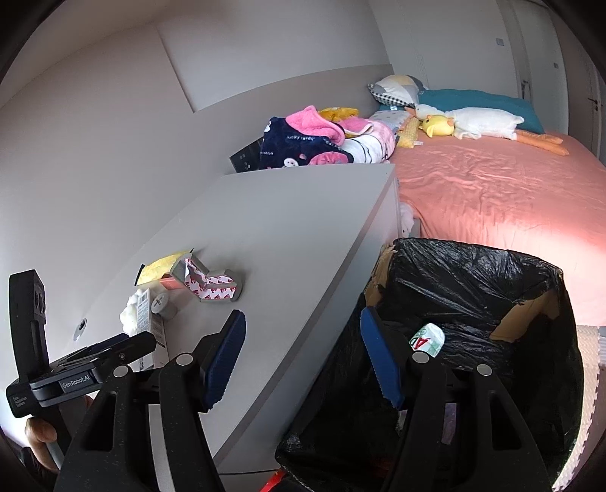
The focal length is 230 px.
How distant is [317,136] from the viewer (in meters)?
0.580

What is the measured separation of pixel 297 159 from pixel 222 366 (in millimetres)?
612

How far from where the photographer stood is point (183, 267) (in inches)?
9.24

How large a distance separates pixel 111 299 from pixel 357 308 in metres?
0.476

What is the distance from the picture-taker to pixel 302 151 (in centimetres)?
59.7

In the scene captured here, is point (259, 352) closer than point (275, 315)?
Yes

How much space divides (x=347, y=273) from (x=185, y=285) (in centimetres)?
18.2

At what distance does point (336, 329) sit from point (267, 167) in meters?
0.560

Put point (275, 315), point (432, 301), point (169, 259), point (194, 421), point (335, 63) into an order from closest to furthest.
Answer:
point (194, 421) → point (275, 315) → point (169, 259) → point (432, 301) → point (335, 63)

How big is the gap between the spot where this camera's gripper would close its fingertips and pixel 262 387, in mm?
87

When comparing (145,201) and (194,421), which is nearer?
(194,421)

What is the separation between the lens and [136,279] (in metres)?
0.351

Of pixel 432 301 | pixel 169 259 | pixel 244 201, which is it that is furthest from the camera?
pixel 244 201

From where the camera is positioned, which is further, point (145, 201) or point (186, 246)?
point (145, 201)

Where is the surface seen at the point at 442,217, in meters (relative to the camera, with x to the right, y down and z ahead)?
(0.459, -0.126, 0.659)

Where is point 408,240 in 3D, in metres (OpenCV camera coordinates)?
(0.170, -0.023, 0.348)

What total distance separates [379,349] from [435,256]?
0.301 meters

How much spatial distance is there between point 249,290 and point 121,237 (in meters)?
0.420

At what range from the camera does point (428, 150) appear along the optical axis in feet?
3.172

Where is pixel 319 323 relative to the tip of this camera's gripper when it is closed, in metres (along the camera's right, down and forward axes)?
(0.014, 0.031, 0.092)

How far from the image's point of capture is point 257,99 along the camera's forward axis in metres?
0.661

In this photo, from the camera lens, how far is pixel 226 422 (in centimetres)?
14.7

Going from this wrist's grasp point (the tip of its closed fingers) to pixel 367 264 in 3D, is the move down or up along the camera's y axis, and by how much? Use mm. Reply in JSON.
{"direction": "up", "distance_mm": 23}

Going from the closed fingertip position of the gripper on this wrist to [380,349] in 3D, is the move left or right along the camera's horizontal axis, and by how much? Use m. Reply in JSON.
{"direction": "right", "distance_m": 0.031}

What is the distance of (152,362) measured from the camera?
0.577 ft

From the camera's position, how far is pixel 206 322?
0.237 m

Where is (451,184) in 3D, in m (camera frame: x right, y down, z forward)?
(0.563, -0.269, 0.724)
